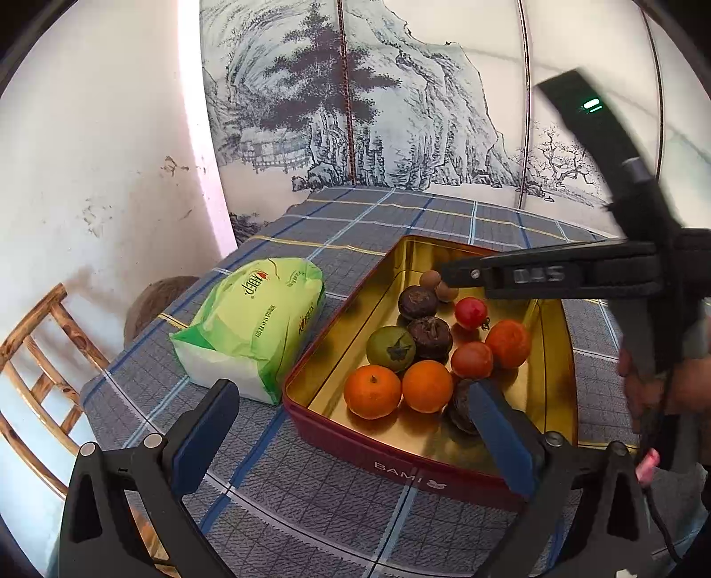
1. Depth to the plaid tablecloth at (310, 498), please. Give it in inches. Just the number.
5.3
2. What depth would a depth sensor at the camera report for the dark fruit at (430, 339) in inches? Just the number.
8.0
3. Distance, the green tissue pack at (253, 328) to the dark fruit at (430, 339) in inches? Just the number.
5.2
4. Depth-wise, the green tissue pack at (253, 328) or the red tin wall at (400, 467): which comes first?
red tin wall
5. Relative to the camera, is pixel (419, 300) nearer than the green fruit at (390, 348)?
no
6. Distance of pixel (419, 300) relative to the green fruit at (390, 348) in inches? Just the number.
2.9
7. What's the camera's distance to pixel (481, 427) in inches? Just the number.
3.6
